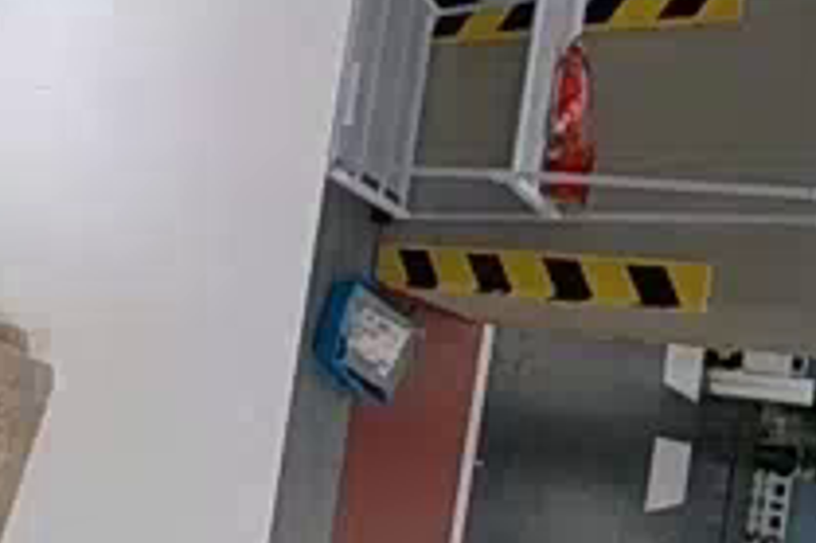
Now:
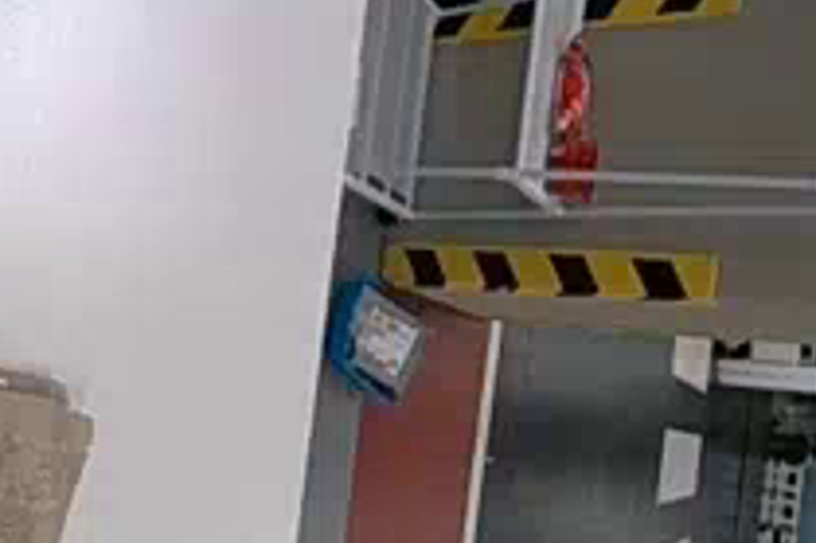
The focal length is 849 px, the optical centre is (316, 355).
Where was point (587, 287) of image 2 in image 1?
[580, 292]
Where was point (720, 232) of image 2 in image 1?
[715, 240]
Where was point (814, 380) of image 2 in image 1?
[804, 392]
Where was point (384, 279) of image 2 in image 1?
[377, 279]
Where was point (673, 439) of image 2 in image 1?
[663, 447]
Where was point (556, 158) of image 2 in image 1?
[552, 161]
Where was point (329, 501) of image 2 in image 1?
[316, 502]
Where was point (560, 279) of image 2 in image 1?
[553, 283]
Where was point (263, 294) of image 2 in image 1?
[238, 285]
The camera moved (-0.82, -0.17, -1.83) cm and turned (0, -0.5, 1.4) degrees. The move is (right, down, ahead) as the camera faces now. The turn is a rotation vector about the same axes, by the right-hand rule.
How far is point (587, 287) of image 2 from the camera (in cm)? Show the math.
In image 1: (580, 292)
Lens distortion: small
With the camera's turn undone = (580, 292) rotated by (0, 0.5, -1.4) degrees = (587, 285)
Disparity in y = 285 - 287 = -2 px, too small to triangulate
Estimated depth ≈ 193.3 cm
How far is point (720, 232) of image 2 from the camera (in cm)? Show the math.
In image 1: (715, 240)
Lens distortion: small
With the camera's turn undone = (715, 240) rotated by (0, 0.5, -1.4) degrees = (721, 230)
Disparity in y = 230 - 232 = -2 px, too small to triangulate
Estimated depth ≈ 176.1 cm
